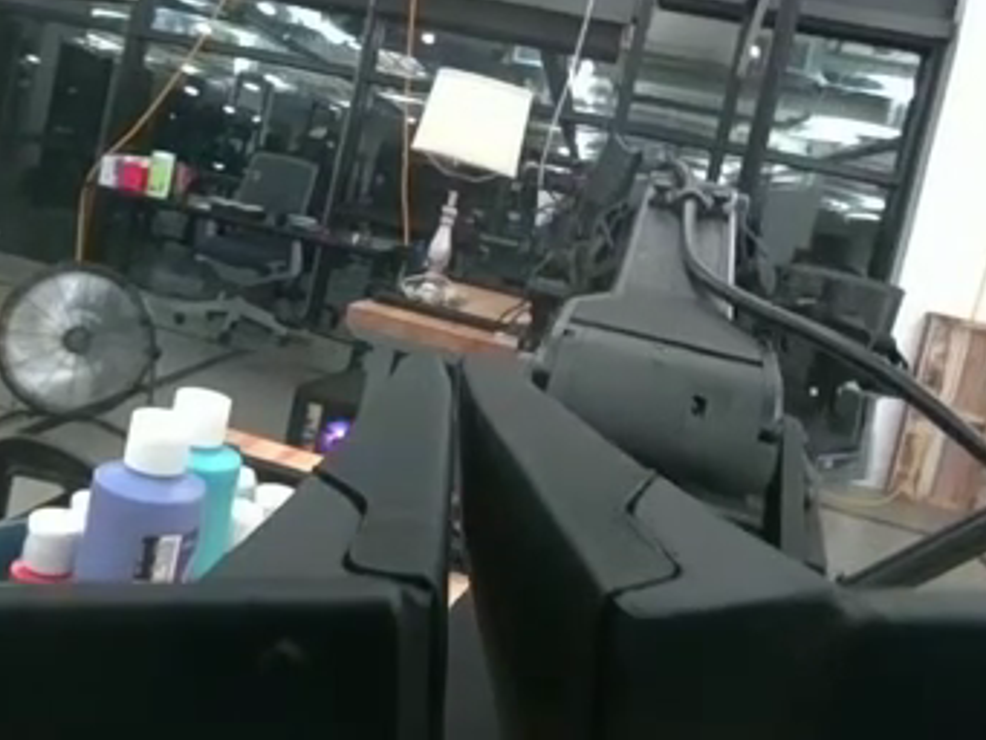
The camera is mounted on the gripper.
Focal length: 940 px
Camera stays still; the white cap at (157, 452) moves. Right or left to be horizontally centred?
right
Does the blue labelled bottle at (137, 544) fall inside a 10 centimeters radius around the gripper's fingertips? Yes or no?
no
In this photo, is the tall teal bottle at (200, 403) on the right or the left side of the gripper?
left
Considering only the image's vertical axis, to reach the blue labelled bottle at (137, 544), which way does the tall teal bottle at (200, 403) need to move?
down
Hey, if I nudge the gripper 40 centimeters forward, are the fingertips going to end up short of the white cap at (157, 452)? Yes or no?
no
